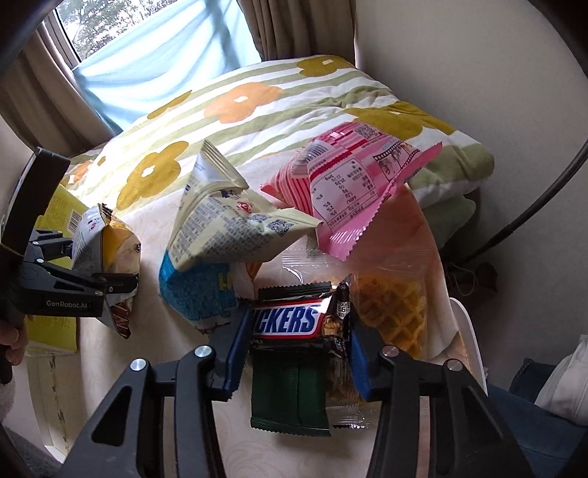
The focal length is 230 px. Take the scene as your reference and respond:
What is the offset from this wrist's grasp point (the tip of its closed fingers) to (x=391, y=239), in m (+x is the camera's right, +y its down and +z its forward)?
(0.067, -0.045, 0.020)

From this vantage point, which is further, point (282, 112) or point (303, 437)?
point (282, 112)

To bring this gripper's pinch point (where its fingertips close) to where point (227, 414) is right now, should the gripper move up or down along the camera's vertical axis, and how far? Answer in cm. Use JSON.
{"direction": "down", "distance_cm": 8.5}

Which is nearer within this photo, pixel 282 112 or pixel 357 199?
pixel 357 199

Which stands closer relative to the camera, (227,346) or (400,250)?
(227,346)

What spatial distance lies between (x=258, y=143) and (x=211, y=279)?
525 millimetres

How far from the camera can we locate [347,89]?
573mm

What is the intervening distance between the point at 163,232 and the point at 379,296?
21.9cm

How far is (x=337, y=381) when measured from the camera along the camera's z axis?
0.104 metres

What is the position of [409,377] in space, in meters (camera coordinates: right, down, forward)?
(0.037, 0.041, 0.058)

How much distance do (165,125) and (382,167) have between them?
3.071ft

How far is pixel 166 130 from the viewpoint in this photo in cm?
67.8

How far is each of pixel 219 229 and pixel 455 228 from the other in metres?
0.574

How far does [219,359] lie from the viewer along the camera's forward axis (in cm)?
7.1

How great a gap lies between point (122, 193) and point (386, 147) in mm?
775

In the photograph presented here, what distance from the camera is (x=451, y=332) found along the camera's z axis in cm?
10.8

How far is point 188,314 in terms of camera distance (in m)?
0.118

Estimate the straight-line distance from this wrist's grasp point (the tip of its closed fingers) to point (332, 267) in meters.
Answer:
0.052

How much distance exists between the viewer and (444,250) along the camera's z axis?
21.88 inches

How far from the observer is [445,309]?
11.3 cm

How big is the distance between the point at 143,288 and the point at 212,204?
15.1 cm

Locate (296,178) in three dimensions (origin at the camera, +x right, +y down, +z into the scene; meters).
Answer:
(0.001, -0.045, 0.136)

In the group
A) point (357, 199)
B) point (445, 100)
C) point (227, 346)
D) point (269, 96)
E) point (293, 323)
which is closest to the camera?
point (227, 346)

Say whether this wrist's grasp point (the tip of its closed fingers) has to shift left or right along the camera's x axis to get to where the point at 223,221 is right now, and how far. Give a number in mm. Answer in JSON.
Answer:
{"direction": "left", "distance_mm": 35}

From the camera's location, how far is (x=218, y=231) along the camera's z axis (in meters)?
0.101

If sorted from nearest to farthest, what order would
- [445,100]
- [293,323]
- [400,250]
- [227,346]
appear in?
[227,346], [293,323], [400,250], [445,100]

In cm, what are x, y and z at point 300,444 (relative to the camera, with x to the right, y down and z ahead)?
(0.4, 13.4, 11.4)
